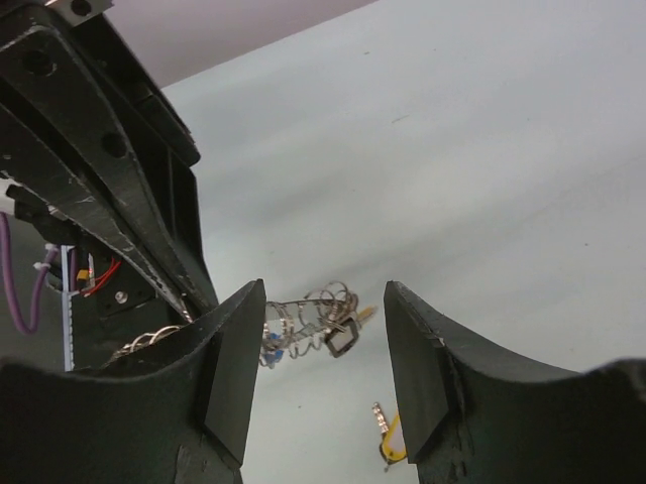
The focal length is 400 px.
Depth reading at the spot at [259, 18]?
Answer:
Roughly 639 mm.
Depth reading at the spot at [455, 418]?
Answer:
Roughly 68 mm.
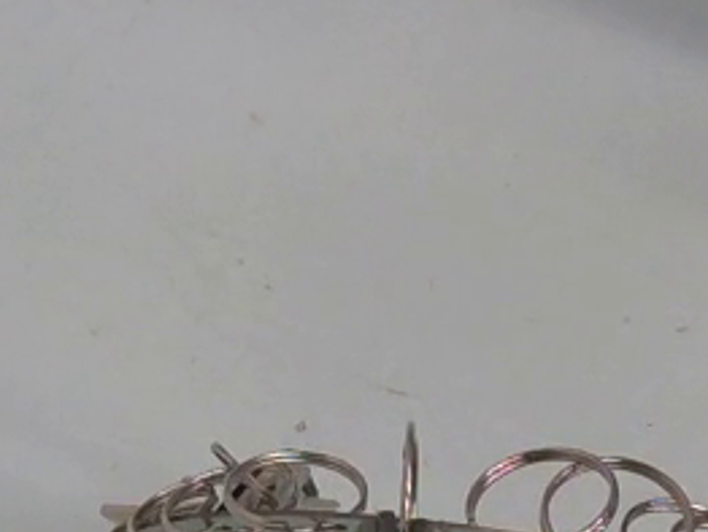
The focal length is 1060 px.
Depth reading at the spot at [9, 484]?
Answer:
Roughly 373 mm.
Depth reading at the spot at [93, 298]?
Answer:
Roughly 406 mm.
